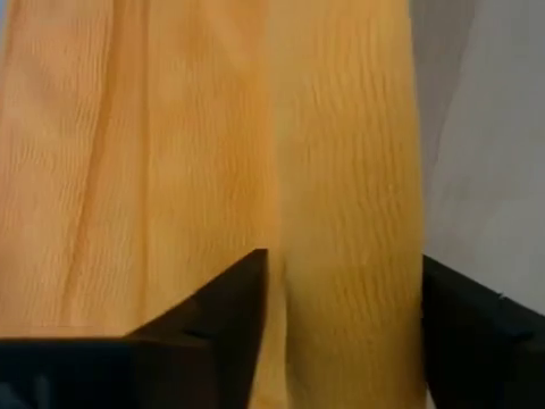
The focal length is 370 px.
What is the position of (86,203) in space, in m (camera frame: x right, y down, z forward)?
(-0.067, 0.000, 0.137)

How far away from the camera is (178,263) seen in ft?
0.42

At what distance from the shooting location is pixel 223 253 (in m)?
0.13

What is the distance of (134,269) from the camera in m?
0.13

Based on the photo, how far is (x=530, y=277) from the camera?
4.84 inches

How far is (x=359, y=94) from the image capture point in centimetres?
8.2

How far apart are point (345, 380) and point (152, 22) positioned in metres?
0.14

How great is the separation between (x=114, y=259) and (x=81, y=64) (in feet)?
0.24

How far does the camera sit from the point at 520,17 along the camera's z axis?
5.47 inches

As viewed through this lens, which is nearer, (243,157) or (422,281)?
(422,281)

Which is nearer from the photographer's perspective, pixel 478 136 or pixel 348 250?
pixel 348 250

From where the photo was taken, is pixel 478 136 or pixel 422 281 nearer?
pixel 422 281

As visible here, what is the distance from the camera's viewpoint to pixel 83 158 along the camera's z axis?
0.14 m

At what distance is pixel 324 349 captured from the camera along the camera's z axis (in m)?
0.09

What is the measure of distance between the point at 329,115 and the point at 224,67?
0.07 metres

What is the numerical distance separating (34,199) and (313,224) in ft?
0.37

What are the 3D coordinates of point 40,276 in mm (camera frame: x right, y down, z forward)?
(-83, 26, 136)

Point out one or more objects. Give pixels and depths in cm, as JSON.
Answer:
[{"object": "orange towel", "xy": [344, 228], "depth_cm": 8.3}]
